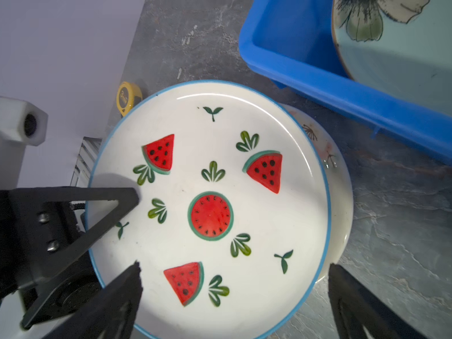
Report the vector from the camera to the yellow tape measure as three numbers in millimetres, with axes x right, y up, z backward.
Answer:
-186, 117, -342
